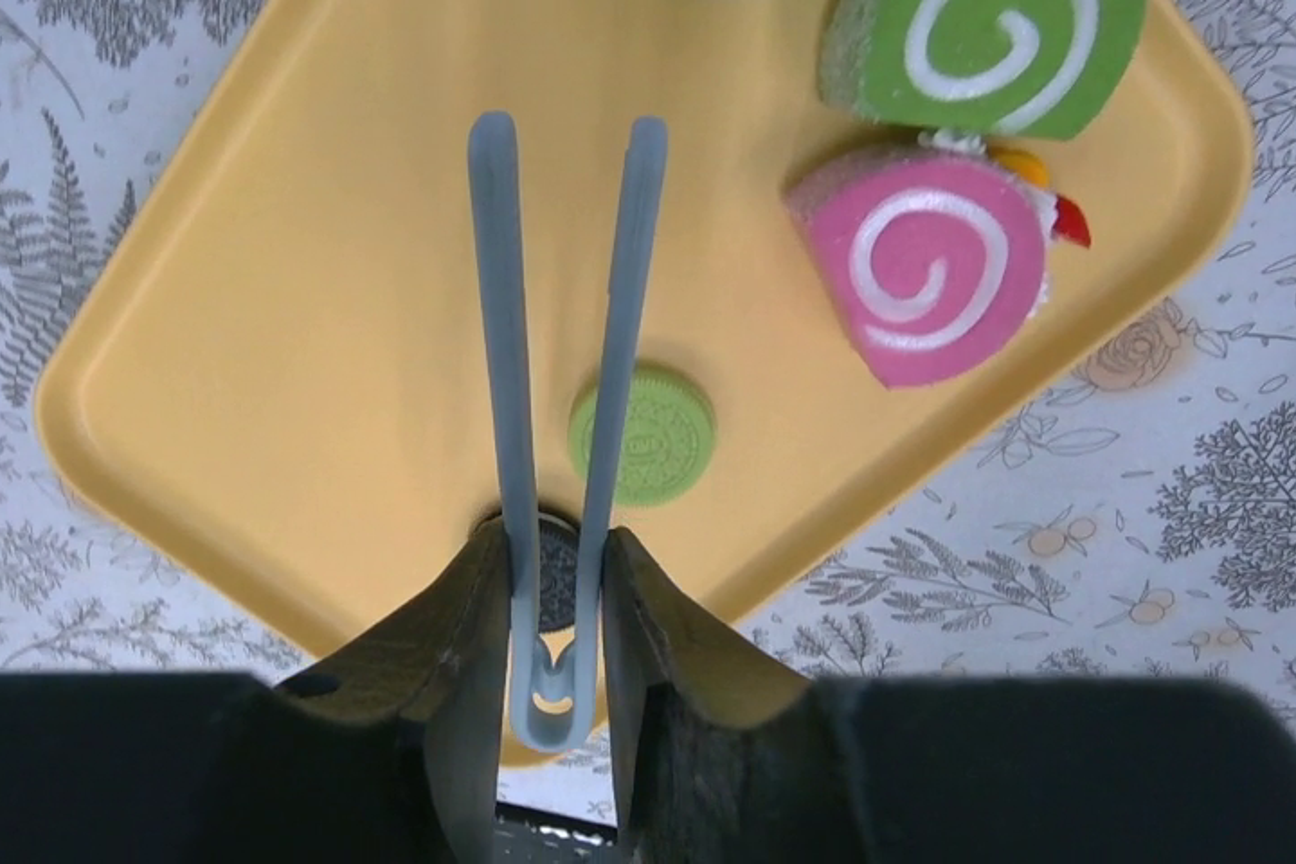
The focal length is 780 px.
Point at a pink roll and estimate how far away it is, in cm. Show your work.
Position in the image: (922, 261)
Opposite edges: (891, 152), (985, 356)
Size in the image = √((985 − 891)² + (356 − 152)²) = 225 px
Real size ≈ 5.6 cm
Depth = focal length × real size / size in the image = 780 × 5.6 / 225 = 19.4 cm
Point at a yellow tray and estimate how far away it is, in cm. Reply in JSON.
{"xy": [314, 324], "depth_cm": 23.8}
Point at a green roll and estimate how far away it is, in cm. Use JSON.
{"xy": [978, 54], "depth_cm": 16.5}
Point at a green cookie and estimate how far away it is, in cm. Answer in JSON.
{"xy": [656, 438], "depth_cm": 23.7}
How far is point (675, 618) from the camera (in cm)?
9.4
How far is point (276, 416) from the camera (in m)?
0.253
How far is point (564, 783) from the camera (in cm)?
31.8
